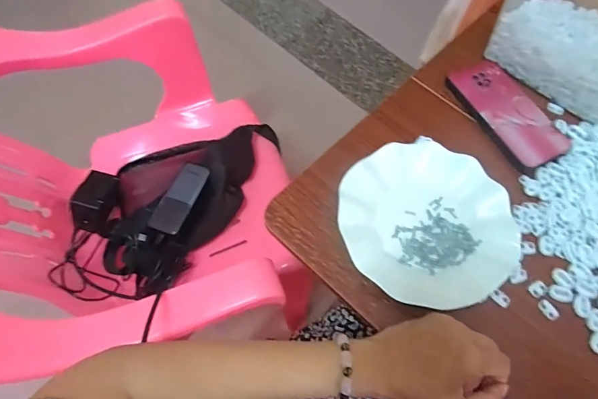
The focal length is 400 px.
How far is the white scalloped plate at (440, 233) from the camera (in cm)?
43.0
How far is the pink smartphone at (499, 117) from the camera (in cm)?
51.0
